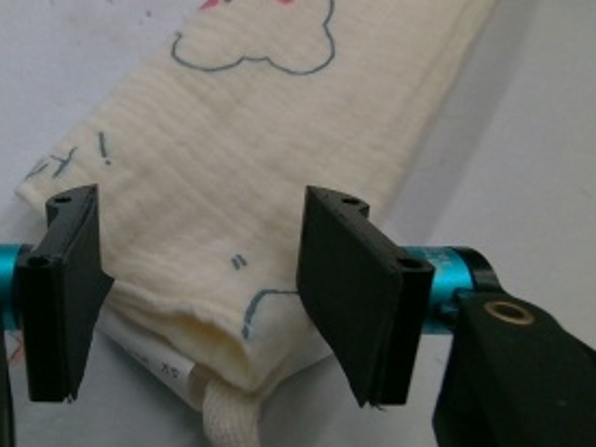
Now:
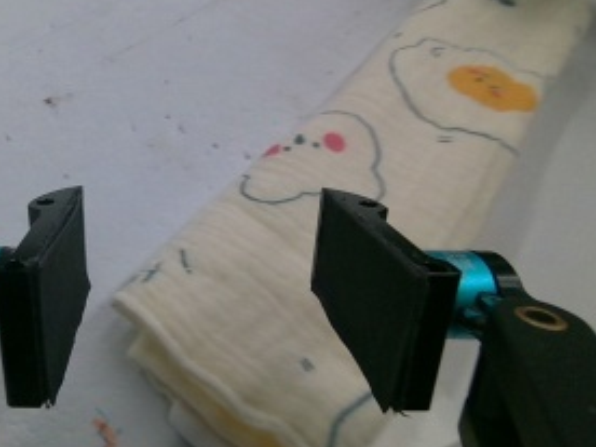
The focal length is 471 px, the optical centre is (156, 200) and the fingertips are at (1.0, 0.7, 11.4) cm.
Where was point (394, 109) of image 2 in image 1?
out of view
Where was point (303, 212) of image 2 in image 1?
[241, 83]
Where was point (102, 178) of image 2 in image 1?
[15, 59]
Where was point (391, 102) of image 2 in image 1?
out of view
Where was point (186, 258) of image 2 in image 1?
[105, 143]
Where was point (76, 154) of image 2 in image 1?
out of view
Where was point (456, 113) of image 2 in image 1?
out of view
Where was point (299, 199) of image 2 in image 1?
[238, 66]
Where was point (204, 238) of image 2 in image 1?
[127, 117]
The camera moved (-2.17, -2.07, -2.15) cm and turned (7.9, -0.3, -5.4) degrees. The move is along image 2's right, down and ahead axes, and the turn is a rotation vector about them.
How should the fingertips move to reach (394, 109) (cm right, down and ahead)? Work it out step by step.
In image 1: out of view, so can't triangulate
Depth ≈ 19.0 cm
Right of the camera = (x - centre x) × depth / focal length = (394 - 156) × 19.0 / 471 = 9.6 cm
Down from the camera = (y - centre y) × depth / focal length = (109 - 200) × 19.0 / 471 = -3.7 cm
From the fingertips = (right, down, depth) - fingertips = (9.6, -3.7, 19.0) - (1.0, 0.7, 11.4) = (8.6, -4.4, 7.6) cm
Between the fingers? no
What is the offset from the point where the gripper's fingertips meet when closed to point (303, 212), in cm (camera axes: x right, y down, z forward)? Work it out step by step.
In image 1: (241, 83)
Lens distortion: small
Corrected for the turn = (241, 83) rotated by (-7.9, 0.3, 5.4) degrees = (249, 158)
Shift in x = 249 - 303 = -54 px
Pixels from centre = 249 - 156 = 93 px
Depth = (focal length × move right - pixels from centre × move ahead) / shift = (471 × (-2.17) - 93 × (-2.15)) / (-54) = (-1022.07 - (-199.95)) / (-54) = -822.12 / (-54) = 15.2 cm
Right of the camera = (x - centre x) × depth / focal length = (303 - 156) × 15.2 / 471 = 4.7 cm
Down from the camera = (y - centre y) × depth / focal length = (212 - 200) × 15.2 / 471 = 0.4 cm
From the fingertips = (right, down, depth) - fingertips = (4.7, 0.4, 15.2) - (1.0, 0.7, 11.4) = (3.7, -0.3, 3.8) cm
Between the fingers? no
